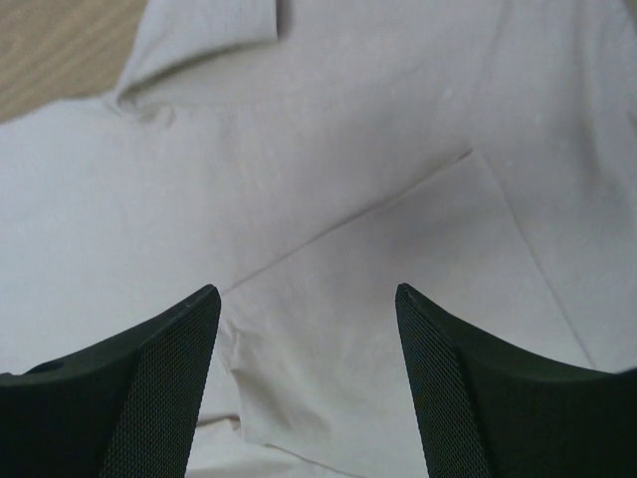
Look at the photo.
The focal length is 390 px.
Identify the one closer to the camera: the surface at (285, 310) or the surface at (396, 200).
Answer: Looks like the surface at (396, 200).
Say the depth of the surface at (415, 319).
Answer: It's 11.9 centimetres away.
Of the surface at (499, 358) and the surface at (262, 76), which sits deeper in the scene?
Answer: The surface at (262, 76) is further away.
